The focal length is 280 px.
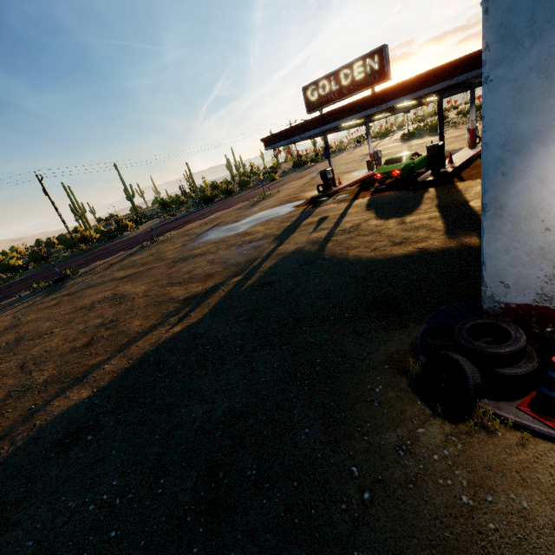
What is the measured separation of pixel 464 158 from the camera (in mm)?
17234

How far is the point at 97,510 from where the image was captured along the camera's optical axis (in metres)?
3.61

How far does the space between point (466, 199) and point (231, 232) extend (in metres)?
11.9

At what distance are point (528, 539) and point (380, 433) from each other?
4.65ft

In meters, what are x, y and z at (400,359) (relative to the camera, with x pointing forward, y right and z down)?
(4.34, 1.92, 1.28)

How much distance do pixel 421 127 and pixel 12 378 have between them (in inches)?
2323

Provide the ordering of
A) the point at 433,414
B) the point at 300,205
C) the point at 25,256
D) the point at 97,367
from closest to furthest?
the point at 433,414 → the point at 97,367 → the point at 300,205 → the point at 25,256

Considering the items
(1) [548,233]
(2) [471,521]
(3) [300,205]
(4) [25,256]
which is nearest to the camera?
(2) [471,521]

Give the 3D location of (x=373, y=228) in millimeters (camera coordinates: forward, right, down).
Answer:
(10469, 3615, -1848)

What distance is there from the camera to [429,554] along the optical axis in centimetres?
238

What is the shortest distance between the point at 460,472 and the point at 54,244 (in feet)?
176

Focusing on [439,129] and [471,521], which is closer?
[471,521]

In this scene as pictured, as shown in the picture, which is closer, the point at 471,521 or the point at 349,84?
the point at 471,521

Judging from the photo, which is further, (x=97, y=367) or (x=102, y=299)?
(x=102, y=299)

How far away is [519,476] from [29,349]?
1253 centimetres

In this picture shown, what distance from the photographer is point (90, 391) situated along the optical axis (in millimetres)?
6164

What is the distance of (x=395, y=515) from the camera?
2.69 metres

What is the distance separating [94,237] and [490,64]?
34893 mm

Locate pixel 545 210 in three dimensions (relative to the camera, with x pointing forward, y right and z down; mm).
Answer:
(2824, 2723, -684)

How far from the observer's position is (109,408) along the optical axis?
5.47 metres

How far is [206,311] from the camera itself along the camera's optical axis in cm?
816

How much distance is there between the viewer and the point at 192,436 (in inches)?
168

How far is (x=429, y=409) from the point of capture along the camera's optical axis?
3.47m
